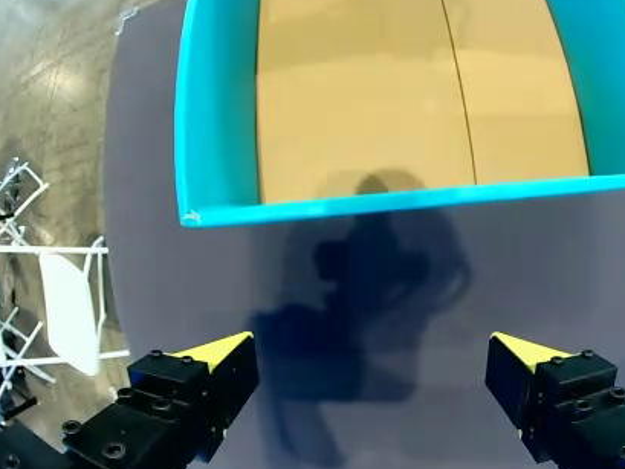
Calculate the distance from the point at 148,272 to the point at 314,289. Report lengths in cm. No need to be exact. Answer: 21 cm.
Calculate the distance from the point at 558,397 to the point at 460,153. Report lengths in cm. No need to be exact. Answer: 27 cm.
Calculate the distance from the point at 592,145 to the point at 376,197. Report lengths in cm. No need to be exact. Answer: 28 cm.
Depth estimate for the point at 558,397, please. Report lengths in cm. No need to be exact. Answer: 5 cm.
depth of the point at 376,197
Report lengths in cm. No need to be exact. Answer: 17 cm.
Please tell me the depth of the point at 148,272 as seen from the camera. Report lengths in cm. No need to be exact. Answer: 36 cm.
